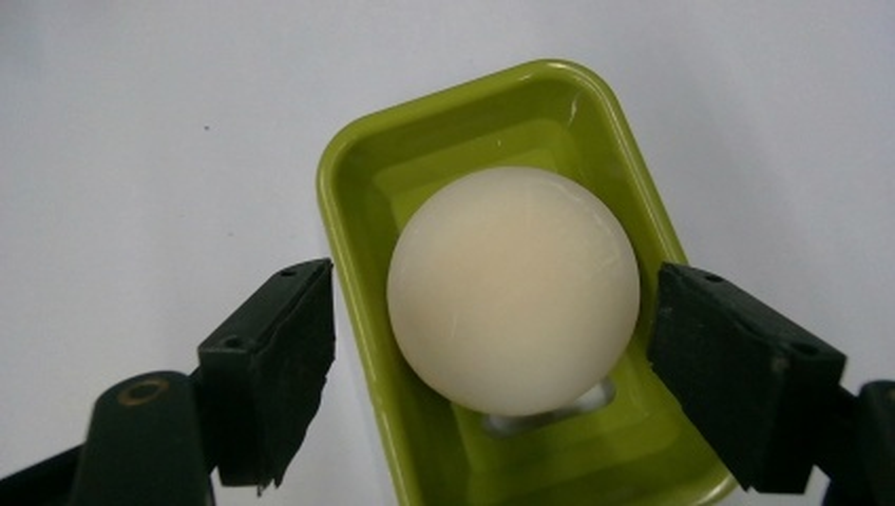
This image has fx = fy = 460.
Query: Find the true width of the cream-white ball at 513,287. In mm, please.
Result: 67 mm, roughly.
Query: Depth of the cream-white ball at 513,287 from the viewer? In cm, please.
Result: Estimated at 11.6 cm.
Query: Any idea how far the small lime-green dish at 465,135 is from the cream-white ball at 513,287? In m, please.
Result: Best guess: 0.058 m.
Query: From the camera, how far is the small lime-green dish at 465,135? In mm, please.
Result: Roughly 148 mm.
